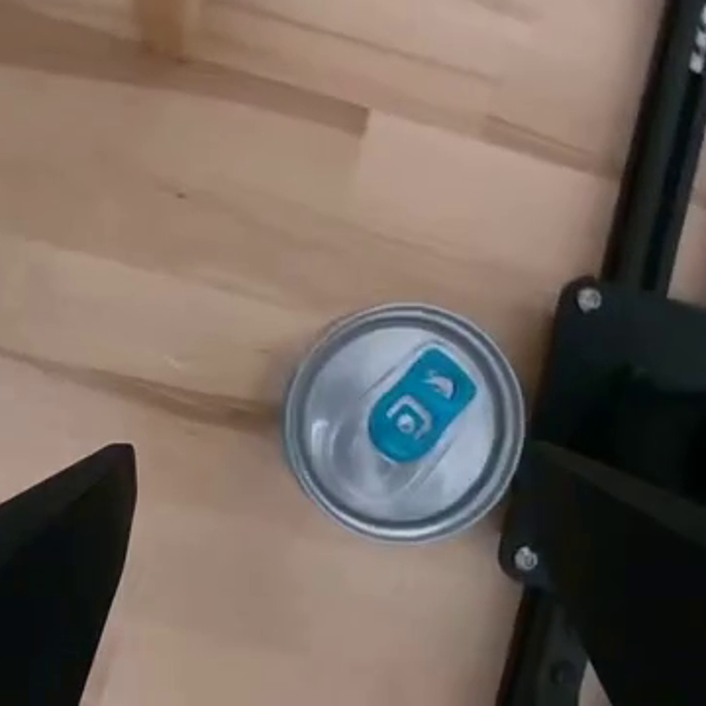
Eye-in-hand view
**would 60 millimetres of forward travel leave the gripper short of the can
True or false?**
True

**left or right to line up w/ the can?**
Right

